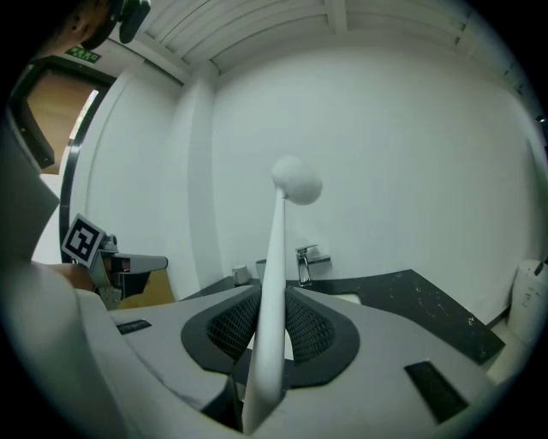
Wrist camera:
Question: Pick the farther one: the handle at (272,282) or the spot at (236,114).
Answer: The spot at (236,114) is farther.

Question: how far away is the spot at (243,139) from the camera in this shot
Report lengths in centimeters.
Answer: Approximately 76.0 cm.

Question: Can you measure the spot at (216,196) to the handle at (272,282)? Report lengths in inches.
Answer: About 33.7 in.

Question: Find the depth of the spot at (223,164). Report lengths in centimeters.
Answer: The spot at (223,164) sits about 81.3 cm away.

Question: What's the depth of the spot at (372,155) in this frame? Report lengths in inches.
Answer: Estimated at 20.3 in.

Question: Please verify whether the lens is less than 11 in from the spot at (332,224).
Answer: No.

